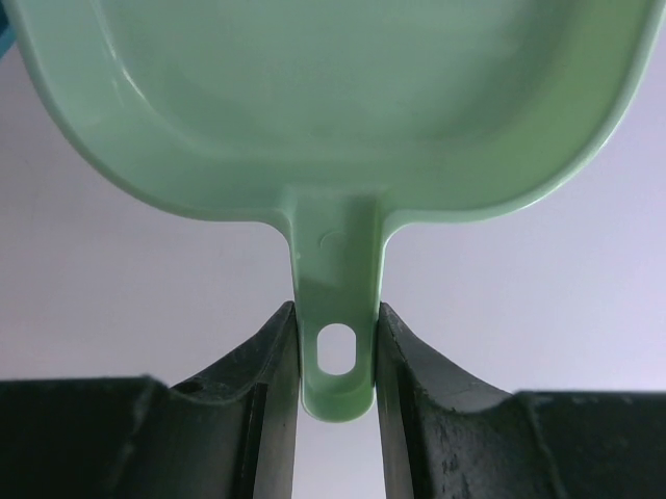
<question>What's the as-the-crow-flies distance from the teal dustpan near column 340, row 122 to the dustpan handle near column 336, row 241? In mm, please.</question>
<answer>around 36mm</answer>
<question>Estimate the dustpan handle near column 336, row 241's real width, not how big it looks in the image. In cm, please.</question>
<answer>around 2.5cm</answer>
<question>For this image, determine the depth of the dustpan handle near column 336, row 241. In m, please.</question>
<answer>around 0.116m</answer>
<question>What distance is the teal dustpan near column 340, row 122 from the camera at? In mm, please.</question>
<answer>around 120mm</answer>
